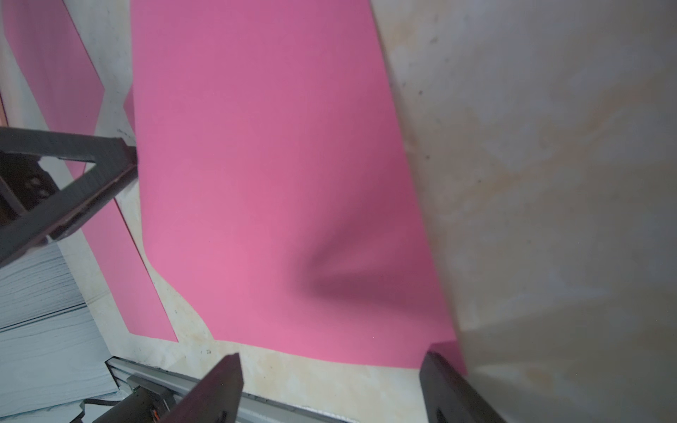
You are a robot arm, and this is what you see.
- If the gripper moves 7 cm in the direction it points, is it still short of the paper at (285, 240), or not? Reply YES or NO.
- NO
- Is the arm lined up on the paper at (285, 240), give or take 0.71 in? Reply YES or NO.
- NO
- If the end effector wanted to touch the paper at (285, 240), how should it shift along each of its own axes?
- left by 2.2 cm, up by 3.4 cm, forward by 2.9 cm
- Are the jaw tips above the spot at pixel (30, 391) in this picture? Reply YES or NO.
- YES
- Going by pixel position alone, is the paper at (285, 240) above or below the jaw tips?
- above
